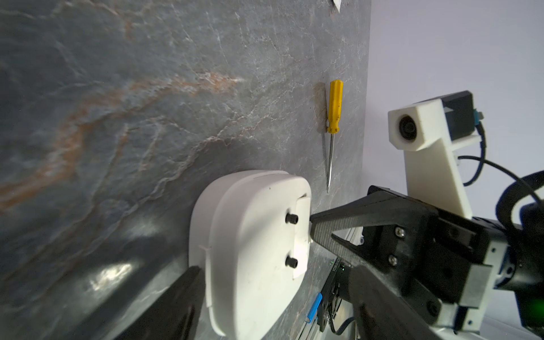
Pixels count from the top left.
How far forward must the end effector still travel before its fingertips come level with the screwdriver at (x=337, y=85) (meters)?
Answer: About 0.215 meters along the axis.
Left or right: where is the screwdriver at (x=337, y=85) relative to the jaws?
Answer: Right, judging by the image.
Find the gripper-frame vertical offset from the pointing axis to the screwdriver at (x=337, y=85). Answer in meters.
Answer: It's 0.064 meters up in the gripper's frame.
